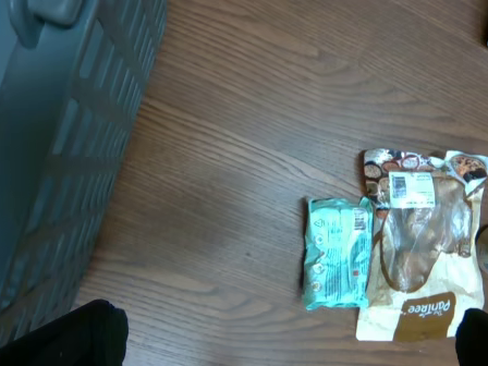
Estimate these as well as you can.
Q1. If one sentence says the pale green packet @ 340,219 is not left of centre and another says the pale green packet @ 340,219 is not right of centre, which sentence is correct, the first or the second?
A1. the first

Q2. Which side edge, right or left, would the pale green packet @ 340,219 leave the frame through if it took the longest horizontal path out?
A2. left

